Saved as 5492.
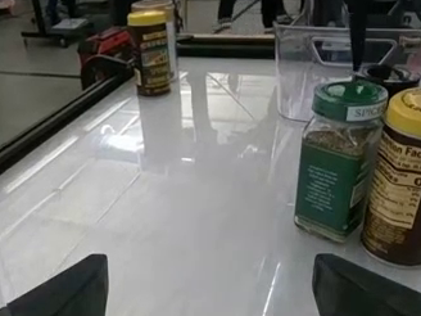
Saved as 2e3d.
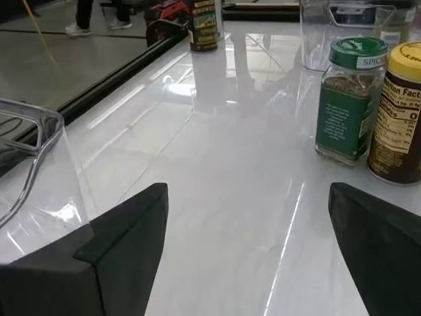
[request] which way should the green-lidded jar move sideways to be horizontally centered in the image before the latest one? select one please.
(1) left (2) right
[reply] (1) left
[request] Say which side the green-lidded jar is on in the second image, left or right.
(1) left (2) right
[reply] (2) right
